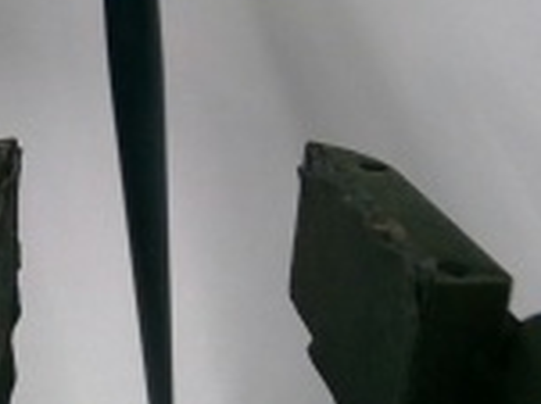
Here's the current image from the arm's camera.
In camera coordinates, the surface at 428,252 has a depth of 78mm.
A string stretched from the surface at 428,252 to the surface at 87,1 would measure 247mm.
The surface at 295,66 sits 288mm from the camera.
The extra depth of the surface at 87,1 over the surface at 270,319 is 53mm.
